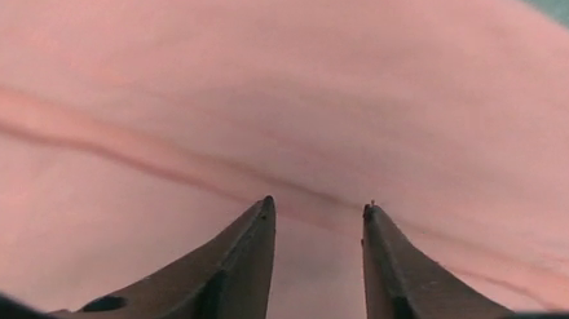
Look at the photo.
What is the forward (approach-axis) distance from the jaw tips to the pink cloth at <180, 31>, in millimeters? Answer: 59
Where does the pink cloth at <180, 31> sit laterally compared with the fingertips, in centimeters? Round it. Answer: left: 5
